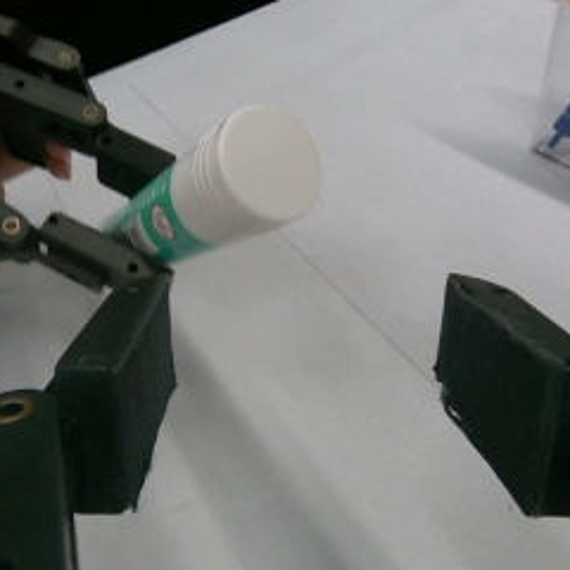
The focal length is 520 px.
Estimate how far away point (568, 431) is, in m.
0.071
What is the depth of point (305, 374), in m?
0.209
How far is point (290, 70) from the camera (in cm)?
39.6
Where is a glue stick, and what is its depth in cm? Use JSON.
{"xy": [241, 184], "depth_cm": 11.0}
